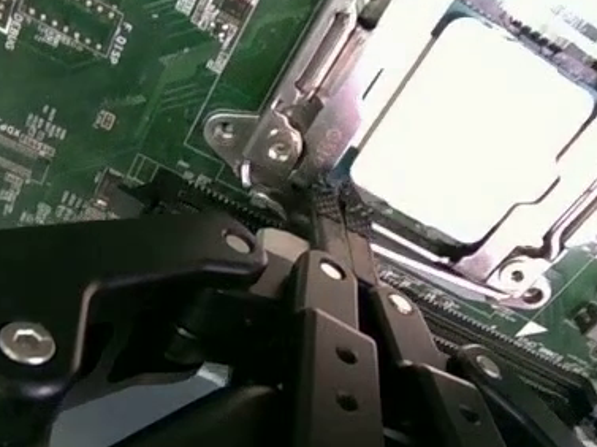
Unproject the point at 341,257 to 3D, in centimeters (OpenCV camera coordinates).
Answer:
(0.8, 0.7, 12.6)

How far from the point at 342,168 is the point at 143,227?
5.8cm

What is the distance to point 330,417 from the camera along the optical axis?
7.6 centimetres

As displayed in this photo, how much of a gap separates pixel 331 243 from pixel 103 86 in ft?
0.21

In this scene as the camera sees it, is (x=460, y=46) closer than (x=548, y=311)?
Yes

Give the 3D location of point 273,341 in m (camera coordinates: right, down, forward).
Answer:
(-0.005, 0.021, 0.110)

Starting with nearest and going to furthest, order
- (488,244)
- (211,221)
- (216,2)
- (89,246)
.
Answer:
(89,246) < (211,221) < (216,2) < (488,244)

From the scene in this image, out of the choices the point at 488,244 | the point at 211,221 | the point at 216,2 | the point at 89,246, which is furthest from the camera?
the point at 488,244

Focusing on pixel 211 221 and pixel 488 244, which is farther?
pixel 488 244

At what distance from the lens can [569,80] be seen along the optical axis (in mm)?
135

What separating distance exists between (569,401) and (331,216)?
0.335 feet

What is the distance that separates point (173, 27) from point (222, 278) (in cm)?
6.2

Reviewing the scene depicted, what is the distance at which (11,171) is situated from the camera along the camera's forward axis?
153mm

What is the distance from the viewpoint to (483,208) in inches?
5.93

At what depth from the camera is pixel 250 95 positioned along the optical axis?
144mm

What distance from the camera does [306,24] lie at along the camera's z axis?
137 mm

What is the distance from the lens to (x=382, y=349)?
11.0 centimetres

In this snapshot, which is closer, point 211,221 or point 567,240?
point 211,221

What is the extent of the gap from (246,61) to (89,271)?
0.232ft

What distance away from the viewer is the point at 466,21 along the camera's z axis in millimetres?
129

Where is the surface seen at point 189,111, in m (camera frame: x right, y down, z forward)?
(-0.025, -0.026, 0.146)

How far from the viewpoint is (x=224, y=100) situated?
145 millimetres

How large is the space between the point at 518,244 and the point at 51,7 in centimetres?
12.2
